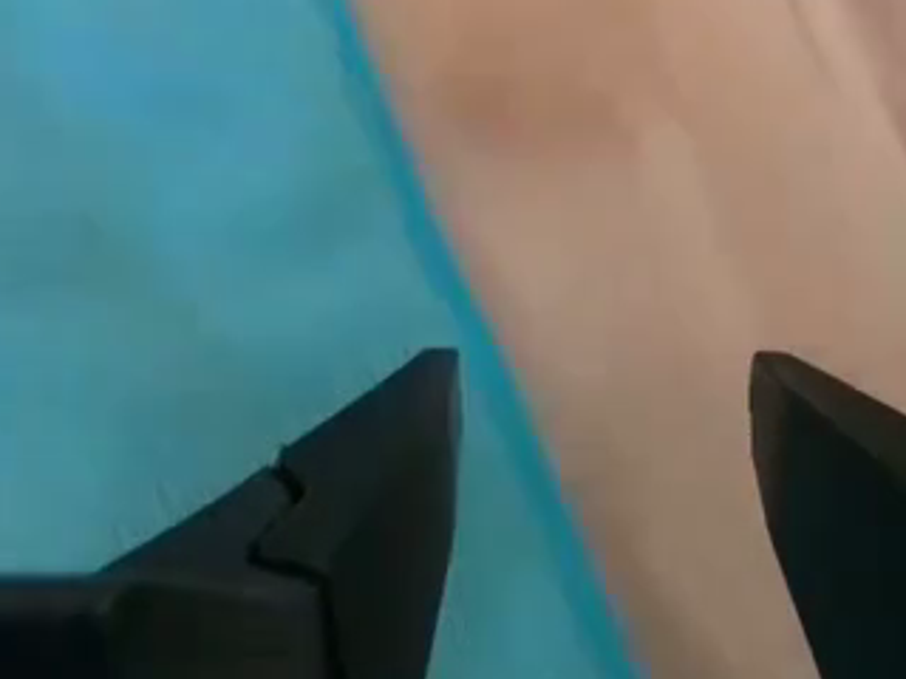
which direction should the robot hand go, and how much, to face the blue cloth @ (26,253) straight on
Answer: Jog 0.076 metres to the left and 0.011 metres up.
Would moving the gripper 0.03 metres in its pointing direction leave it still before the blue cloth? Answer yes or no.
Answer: no
